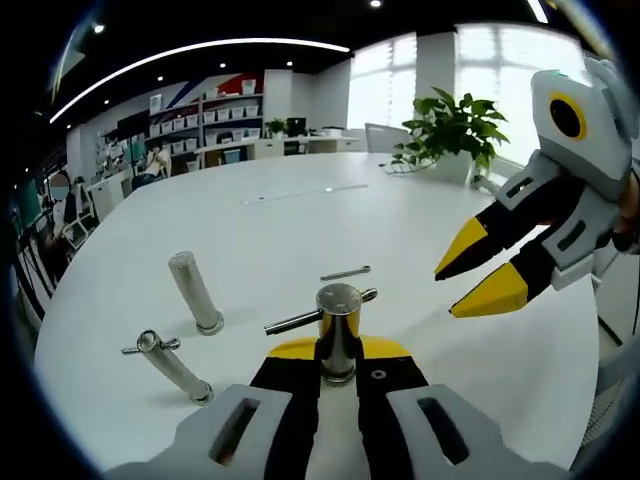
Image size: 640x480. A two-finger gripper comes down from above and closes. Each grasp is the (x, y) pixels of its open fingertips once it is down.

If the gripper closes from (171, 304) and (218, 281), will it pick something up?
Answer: Yes

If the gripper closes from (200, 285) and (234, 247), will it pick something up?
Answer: No

